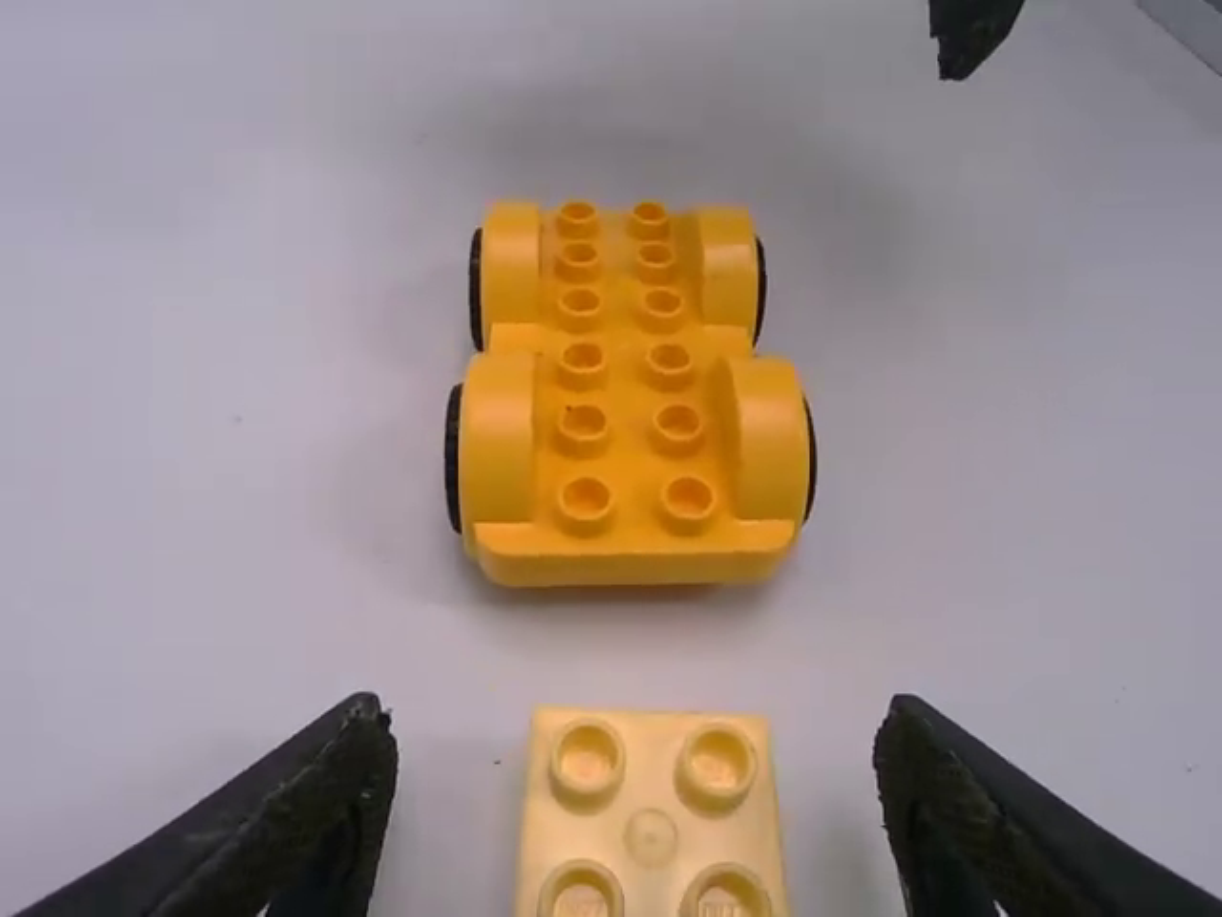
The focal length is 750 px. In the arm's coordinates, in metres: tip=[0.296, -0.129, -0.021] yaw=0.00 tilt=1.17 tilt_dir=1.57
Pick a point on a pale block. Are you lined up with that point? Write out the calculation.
Pale block: at (653, 814)
Where the gripper would land if lowered vertically: (631, 744)
Offset right in the picture ≈ 0.002 m
Offset up in the picture ≈ -0.008 m
Picture right, in the arm's axes = (cos(yaw), sin(yaw)) = (cos(0.00), sin(0.00)) = (1.000, 0.000)
Picture up, in the arm's axes = (-sin(yaw), cos(yaw)) = (0.000, 1.000)
Move = offset right × picture right + offset up × picture up = 0.002 × (1.000, 0.000) + (-0.008) × (0.000, 1.000) = (0.002, -0.008) m
Goal = tip + move = (0.296, -0.129) + (0.002, -0.008) = (0.298, -0.137) m
Length of the move = √(0.002² + (-0.008)²) = 0.008 m
Lined up (within 0.02 m)? 0.008 < 0.02, so yes
